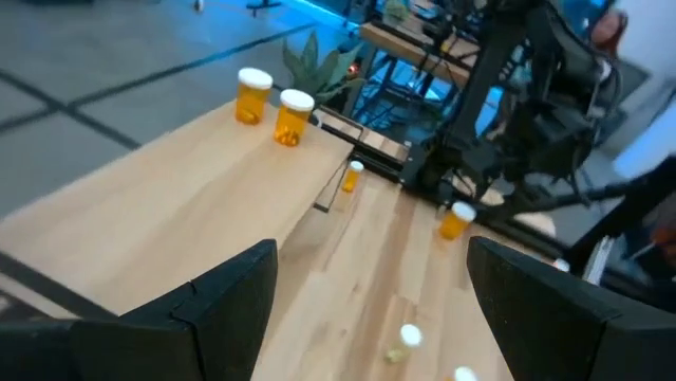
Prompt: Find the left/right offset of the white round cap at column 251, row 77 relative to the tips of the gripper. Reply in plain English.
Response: Measured sideways from the fingers, the position of the white round cap at column 251, row 77 is 13.1 centimeters left.

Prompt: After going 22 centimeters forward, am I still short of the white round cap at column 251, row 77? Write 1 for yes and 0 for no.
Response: 1

